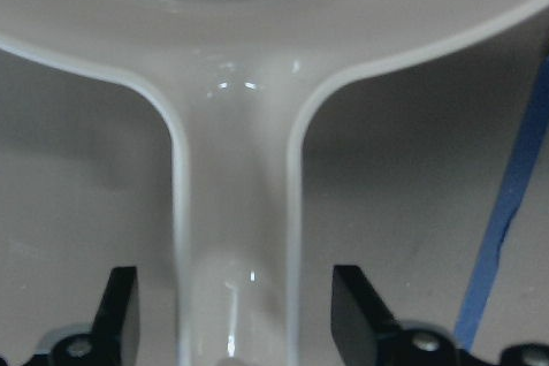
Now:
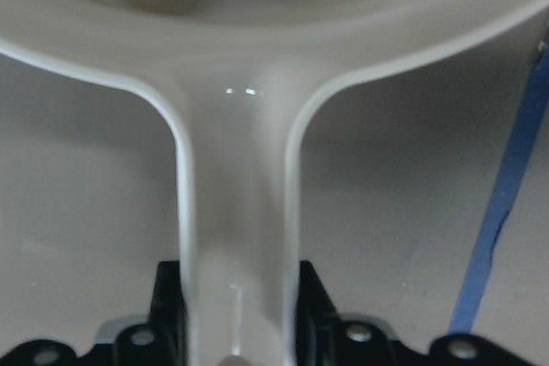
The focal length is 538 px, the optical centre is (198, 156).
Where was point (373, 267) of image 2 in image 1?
[376, 267]
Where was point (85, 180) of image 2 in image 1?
[76, 177]
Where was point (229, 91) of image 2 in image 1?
[228, 85]
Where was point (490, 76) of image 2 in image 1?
[499, 68]
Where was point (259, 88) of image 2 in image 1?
[259, 81]
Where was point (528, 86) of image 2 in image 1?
[539, 78]
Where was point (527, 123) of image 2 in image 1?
[537, 117]
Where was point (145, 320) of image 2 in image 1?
on the gripper
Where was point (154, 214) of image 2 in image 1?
[148, 213]
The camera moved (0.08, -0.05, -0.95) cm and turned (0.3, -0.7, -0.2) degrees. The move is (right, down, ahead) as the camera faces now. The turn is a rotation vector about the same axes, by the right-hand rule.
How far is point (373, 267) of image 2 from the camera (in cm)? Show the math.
Match in image 1: (376, 267)
Lens distortion: small
Without the rotation = (376, 267) rotated by (-0.3, 0.7, 0.2) degrees = (383, 271)
Parallax in x = 383 − 373 = 10 px
Pixels from centre = 383 − 198 = 185 px
Depth = (focal length × move right − pixels from centre × move ahead) / parallax = (538 × 0.08 − 185 × (-0.95)) / 10 = (43.04 − (-175.75)) / 10 = 218.79 / 10 = 21.9 cm
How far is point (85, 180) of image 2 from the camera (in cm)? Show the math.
Match in image 1: (76, 177)
Lens distortion: small
Without the rotation = (76, 177) rotated by (-0.3, 0.7, 0.2) degrees = (83, 179)
Parallax in x = 83 − 85 = -2 px, too small to triangulate
Depth by eye ≈ 21.4 cm
